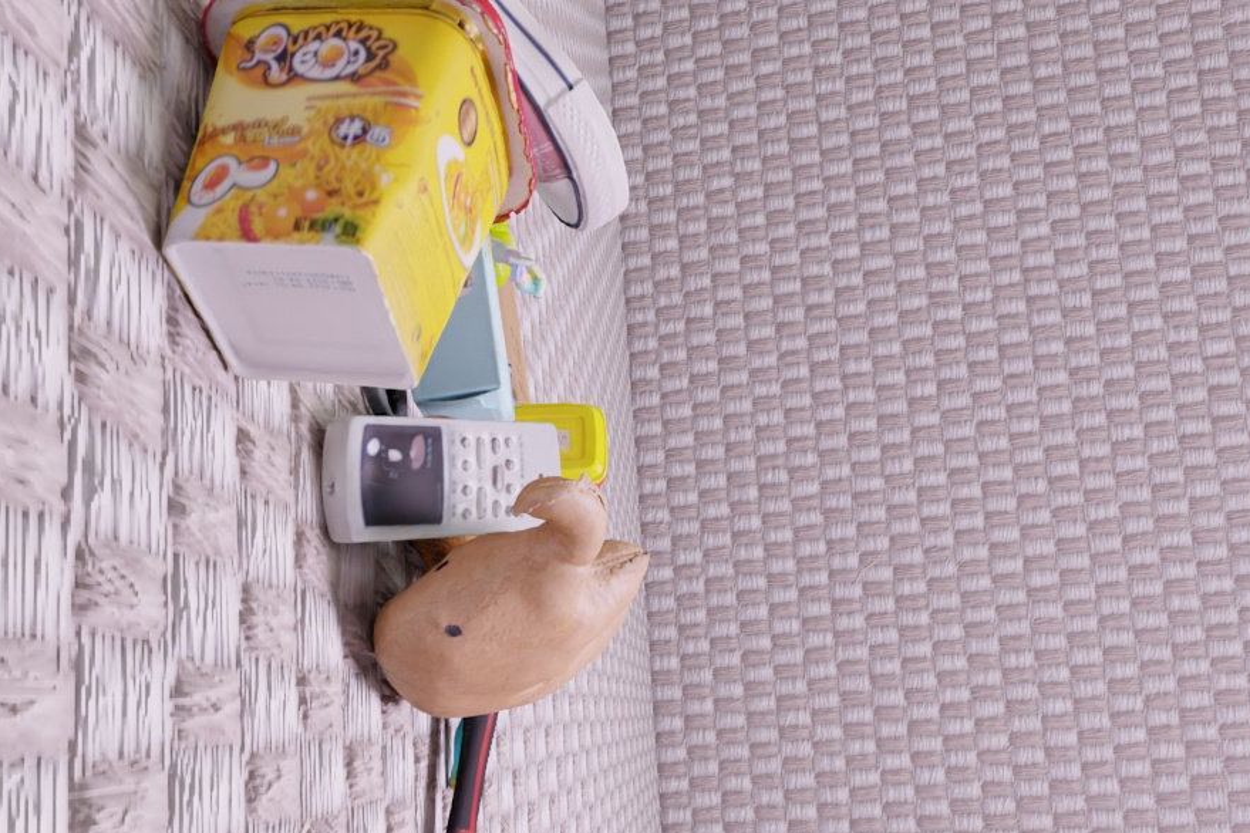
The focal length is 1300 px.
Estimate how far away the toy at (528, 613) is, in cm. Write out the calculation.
Endpoints: (390, 687), (606, 506)
Real size ≈ 13.6 cm
Size in the image = √((606 - 390)² + (687 - 506)²) = 282 px
Depth = focal length × real size / size in the image = 1300 × 13.6 / 282 = 62.7 cm
